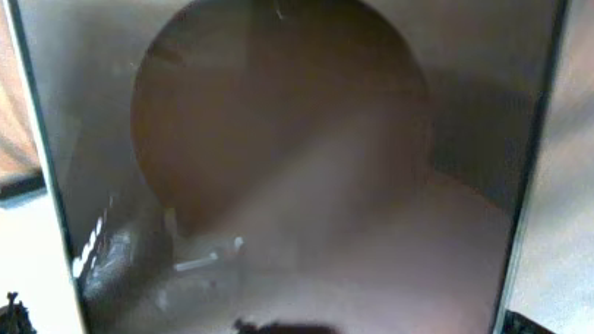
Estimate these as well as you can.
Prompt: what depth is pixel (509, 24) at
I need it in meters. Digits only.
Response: 0.193

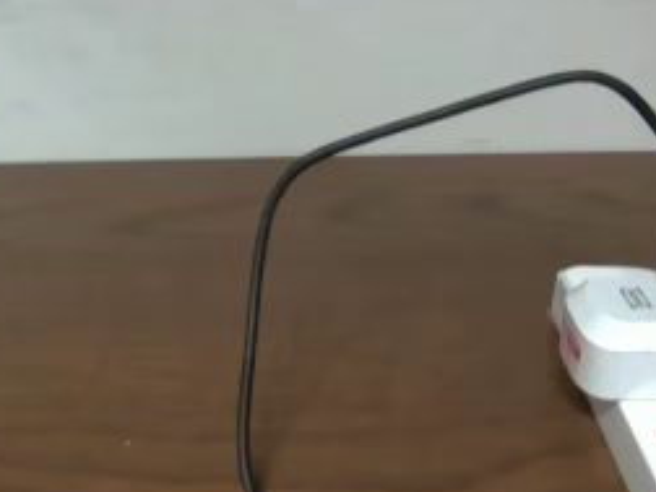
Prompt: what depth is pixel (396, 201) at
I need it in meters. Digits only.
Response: 0.542

